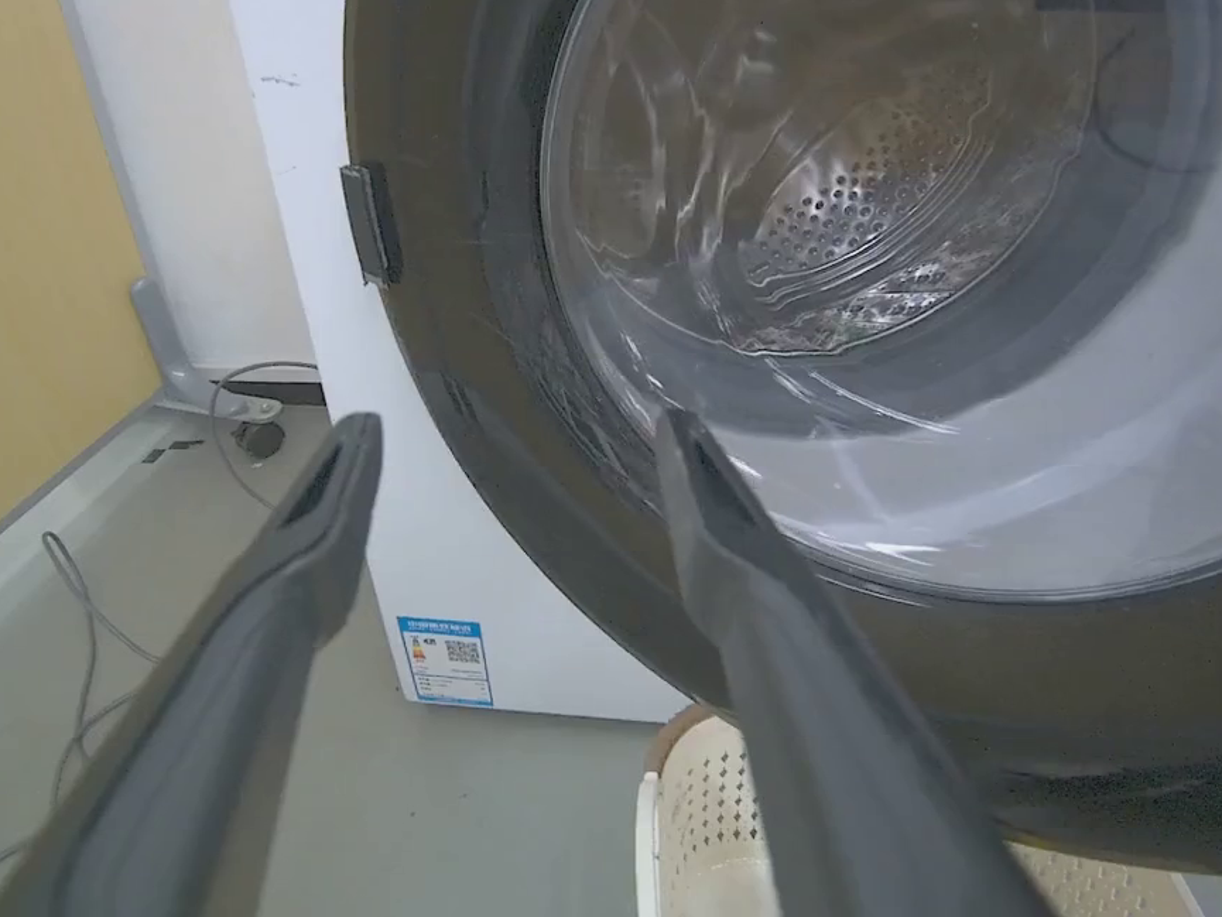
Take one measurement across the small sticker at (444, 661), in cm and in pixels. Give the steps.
Physical size ≈ 6.5 cm
Opposite edges: (408, 661), (485, 661)
Size in the image = 485 - 408 = 77 px
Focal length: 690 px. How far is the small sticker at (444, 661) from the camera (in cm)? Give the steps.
Depth = focal length × physical size / size in the image = 690 × 6.5 / 77 = 58.2 cm
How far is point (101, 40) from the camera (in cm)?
86.7
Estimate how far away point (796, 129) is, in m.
0.362
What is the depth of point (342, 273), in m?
0.392
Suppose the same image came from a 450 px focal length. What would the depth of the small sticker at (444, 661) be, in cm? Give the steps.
Depth = focal length × physical size / size in the image = 450 × 6.5 / 77 = 38.0 cm
